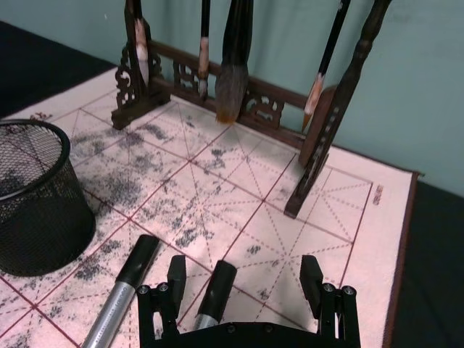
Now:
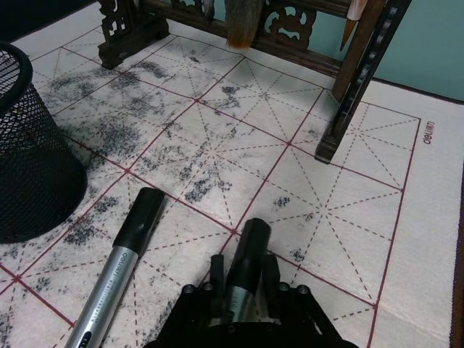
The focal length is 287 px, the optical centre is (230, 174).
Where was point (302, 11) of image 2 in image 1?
[274, 100]
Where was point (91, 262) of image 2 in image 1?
[96, 294]
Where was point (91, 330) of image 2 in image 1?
out of view
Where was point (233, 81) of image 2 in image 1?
[221, 145]
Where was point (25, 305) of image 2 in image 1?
[40, 329]
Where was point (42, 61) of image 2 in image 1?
[63, 120]
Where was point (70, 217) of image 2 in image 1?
[80, 256]
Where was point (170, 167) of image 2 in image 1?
[164, 217]
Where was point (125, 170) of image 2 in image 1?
[128, 218]
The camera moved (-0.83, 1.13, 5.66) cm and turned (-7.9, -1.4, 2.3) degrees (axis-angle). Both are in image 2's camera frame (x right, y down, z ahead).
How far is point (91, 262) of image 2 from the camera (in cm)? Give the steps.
In image 1: (96, 294)
Lens distortion: small
Without the rotation = (96, 294) rotated by (7.9, 1.4, -2.3) degrees = (114, 254)
Disparity in x = 114 - 91 = 23 px
Pixels from centre = 114 - 230 = -116 px
Depth = (focal length * move right - pixels from centre * move ahead) / disparity = (287 * (-0.83) - (-116) * 5.66) / 23 = (-238.21 - (-656.56)) / 23 = 418.35 / 23 = 18.2 cm
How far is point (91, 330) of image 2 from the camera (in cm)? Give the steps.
In image 1: out of view, so can't triangulate
Estimated depth: about 15.0 cm
